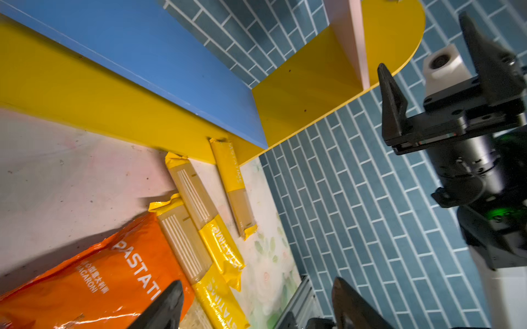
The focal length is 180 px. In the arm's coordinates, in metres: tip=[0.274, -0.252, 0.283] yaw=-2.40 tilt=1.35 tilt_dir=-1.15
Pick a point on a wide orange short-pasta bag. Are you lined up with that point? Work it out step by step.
Wide orange short-pasta bag: pixel (101, 288)
Where the gripper would land if lowered straight down: (77, 322)
Error right in the image ≈ 0.008 m
Error up in the image ≈ 0.032 m
Image right, in the arm's axes = (cos(yaw), sin(yaw)) = (cos(-2.40), sin(-2.40)) = (-0.737, -0.675)
Image up, in the arm's axes = (-sin(yaw), cos(yaw)) = (0.675, -0.737)
Move = error right * image right + error up * image up = 0.008 * (-0.737, -0.675) + 0.032 * (0.675, -0.737) = (0.016, -0.029) m
Goal = tip + move = (0.274, -0.252) + (0.016, -0.029) = (0.290, -0.281) m
Length of the move = sqrt(0.016^2 + (-0.029)^2) = 0.033 m
Lined up (within 0.02 m)? 0.033 >= 0.02, so no
